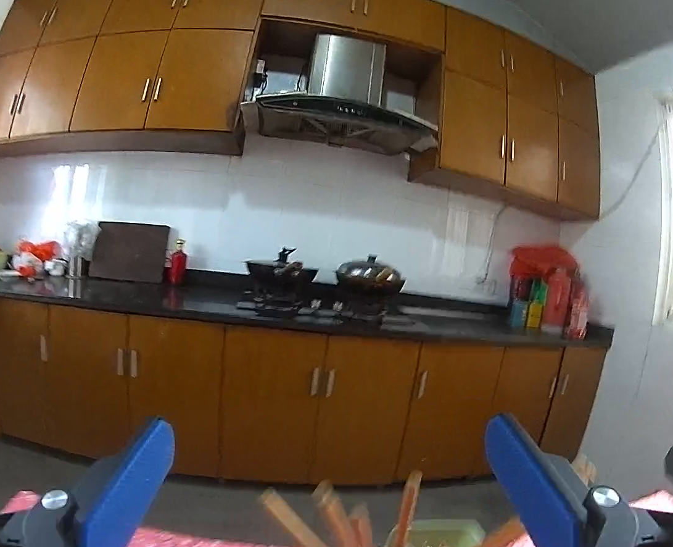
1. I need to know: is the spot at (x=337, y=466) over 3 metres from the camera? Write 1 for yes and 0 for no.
0
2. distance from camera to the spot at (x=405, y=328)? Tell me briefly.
The spot at (x=405, y=328) is at a depth of 1.47 metres.
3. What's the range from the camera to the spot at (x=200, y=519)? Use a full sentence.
Relative to the camera, the spot at (x=200, y=519) sits at a depth of 1.09 metres.
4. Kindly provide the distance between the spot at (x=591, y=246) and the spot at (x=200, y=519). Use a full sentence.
The segment joining the spot at (x=591, y=246) and the spot at (x=200, y=519) has a length of 2.40 metres.
